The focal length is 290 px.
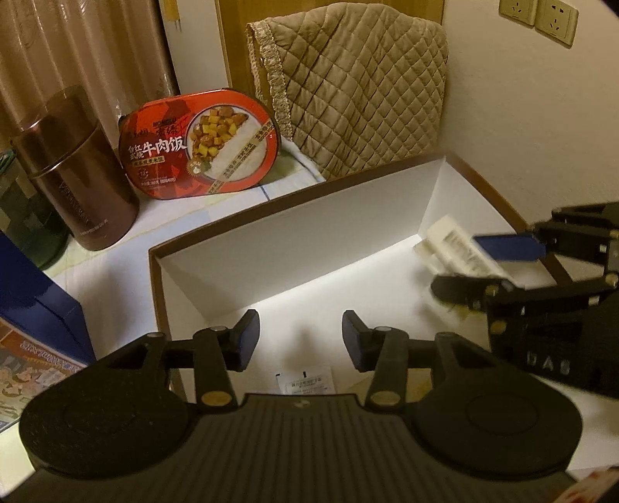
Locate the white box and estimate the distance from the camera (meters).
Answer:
[271,217], 0.187 meters

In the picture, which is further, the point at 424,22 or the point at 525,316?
the point at 424,22

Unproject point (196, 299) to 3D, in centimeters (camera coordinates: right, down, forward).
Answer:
(-8.4, 4.3, 21.7)

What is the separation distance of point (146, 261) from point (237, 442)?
0.30m

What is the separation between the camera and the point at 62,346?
18.0 centimetres

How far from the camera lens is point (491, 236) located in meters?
0.17

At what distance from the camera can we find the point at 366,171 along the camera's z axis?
0.645 ft

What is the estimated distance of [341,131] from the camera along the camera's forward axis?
1.464 feet

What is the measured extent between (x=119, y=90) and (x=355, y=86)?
985 millimetres

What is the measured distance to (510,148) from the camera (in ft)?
1.61

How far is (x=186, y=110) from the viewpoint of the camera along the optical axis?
0.926 feet

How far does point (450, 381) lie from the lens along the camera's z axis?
2.37 inches

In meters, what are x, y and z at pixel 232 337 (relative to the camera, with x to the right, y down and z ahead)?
(-0.027, 0.035, 0.105)

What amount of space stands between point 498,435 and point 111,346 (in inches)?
12.36

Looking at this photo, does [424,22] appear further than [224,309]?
Yes

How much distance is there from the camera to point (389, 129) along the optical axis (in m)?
0.52

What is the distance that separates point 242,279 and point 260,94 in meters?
0.31

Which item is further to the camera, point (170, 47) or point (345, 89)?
point (170, 47)
